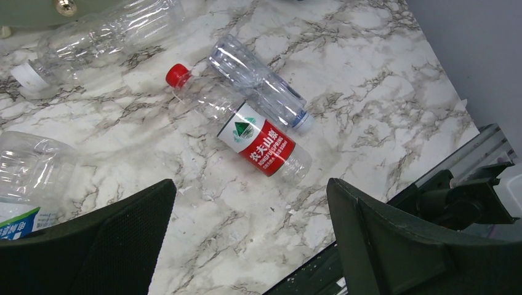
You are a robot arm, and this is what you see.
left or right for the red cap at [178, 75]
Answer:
left
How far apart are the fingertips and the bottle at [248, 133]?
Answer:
about 20 centimeters
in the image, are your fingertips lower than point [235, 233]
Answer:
no
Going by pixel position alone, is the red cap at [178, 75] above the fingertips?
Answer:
yes
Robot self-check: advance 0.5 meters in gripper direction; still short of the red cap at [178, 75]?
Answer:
no
